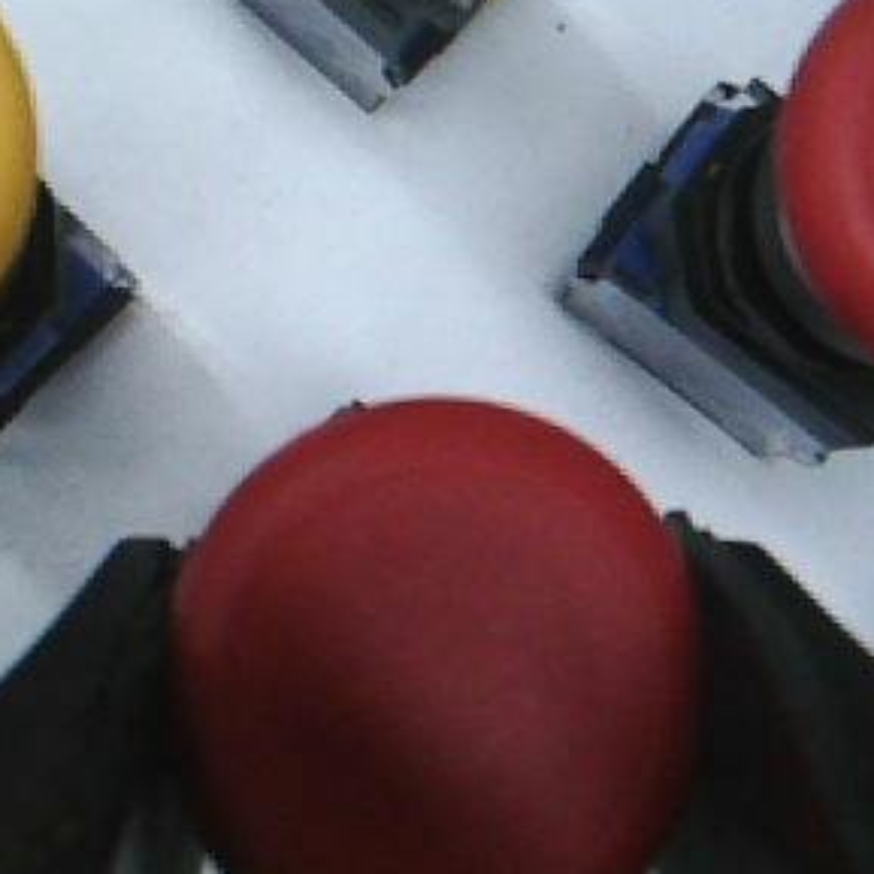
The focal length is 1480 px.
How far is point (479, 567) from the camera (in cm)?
10.6
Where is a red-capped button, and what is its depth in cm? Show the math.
Position in the image: (440, 624)
Opposite edges: (179, 686), (694, 686)
Apparent size = 694 - 179 = 515 px
True size ≈ 3.7 cm
Distance = focal length * true size / apparent size = 1480 * 3.7 / 515 = 10.6 cm
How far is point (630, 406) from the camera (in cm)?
18.6
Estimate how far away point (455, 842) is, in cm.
10.3
